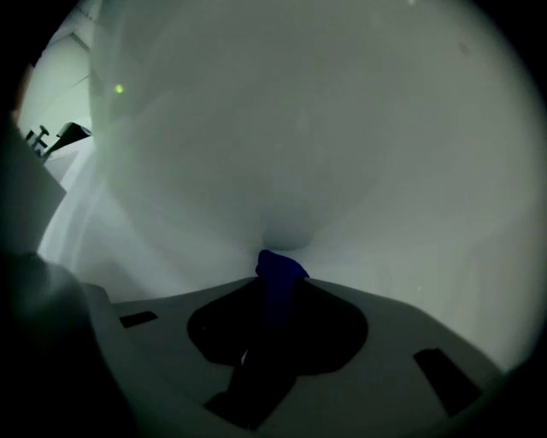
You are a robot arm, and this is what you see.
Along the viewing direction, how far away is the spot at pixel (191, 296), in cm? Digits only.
5.0
